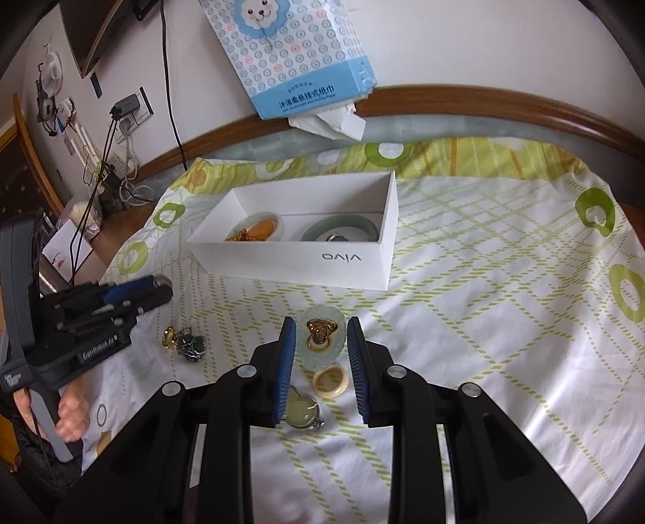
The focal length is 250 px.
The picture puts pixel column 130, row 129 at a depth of 45.4 cm.
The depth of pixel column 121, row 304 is 13.9 cm.
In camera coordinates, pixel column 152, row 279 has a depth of 19.4 cm.
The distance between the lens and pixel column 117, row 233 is 63.2 cm.
